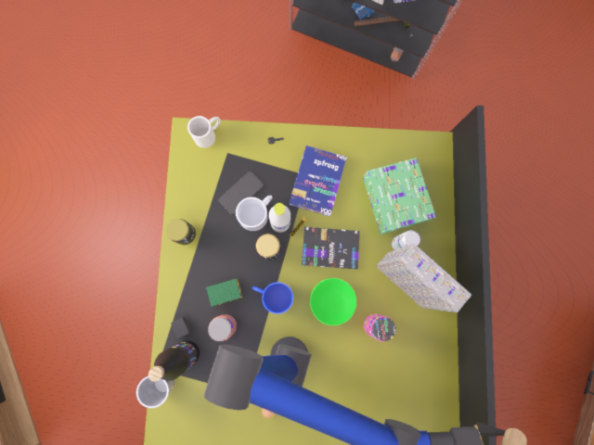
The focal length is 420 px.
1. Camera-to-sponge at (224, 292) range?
4.1 ft
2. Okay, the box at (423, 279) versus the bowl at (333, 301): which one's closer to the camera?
the box
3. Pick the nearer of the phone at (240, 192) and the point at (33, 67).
the phone at (240, 192)
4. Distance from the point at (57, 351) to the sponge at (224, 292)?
4.4 ft
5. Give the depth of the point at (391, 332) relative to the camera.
3.7 ft
